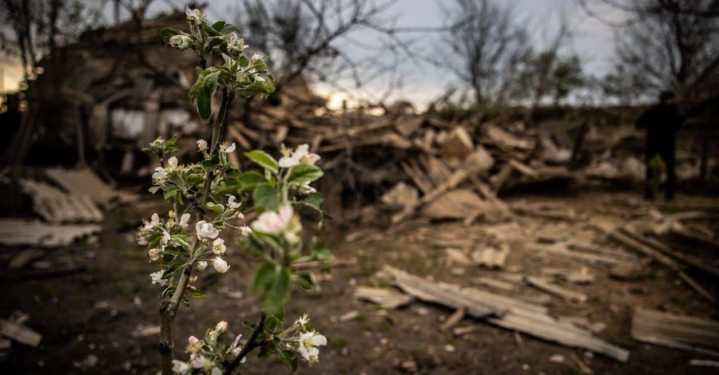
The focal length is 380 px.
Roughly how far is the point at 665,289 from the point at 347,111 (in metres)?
6.67

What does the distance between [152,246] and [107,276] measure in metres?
5.13

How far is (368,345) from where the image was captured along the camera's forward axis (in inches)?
150

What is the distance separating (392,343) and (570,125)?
45.5 feet

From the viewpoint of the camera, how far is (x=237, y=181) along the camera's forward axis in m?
0.71

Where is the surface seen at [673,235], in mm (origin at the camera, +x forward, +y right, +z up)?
(6457, 5379, -829)

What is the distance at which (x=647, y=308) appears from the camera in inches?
180

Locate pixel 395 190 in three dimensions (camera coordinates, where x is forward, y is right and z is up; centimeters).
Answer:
(855, 81, -6)

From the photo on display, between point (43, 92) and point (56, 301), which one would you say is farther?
point (43, 92)

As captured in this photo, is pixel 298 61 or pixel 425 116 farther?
pixel 425 116

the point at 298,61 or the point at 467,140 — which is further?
the point at 467,140

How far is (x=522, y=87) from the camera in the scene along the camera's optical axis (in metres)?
26.3

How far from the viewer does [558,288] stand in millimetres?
5164

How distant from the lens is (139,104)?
9.64 m

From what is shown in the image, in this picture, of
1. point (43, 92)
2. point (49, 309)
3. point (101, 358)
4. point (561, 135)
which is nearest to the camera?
point (101, 358)

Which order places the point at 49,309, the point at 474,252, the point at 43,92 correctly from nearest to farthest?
the point at 49,309 < the point at 474,252 < the point at 43,92

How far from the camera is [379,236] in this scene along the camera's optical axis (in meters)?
7.23

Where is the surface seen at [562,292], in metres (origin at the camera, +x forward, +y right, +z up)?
(5.01, 2.70, -1.40)

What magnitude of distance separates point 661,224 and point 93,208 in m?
11.1

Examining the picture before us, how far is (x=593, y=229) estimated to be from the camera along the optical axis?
24.7 ft

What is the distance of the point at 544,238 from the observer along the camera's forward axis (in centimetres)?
711

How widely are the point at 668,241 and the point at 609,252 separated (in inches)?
39.1

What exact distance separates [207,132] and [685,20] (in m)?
22.6
